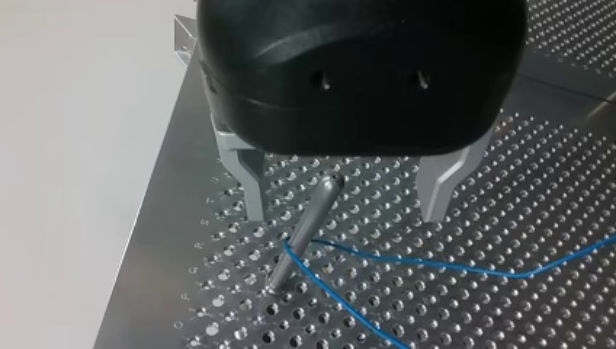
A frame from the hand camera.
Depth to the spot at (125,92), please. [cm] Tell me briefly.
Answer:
39.5 cm or so.
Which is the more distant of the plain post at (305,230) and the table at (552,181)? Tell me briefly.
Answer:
The table is farther.
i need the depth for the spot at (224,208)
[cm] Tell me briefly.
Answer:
Somewhere near 36.0 cm.
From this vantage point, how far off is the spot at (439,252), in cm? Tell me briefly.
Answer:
39.2 cm from the camera.
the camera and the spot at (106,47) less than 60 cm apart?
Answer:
yep
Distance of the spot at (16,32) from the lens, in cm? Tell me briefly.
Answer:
It's roughly 39.6 cm from the lens.
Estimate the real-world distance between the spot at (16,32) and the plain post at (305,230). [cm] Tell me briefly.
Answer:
Just about 34.4 cm.
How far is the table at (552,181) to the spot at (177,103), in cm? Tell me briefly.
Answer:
Estimated: 39.1 cm.
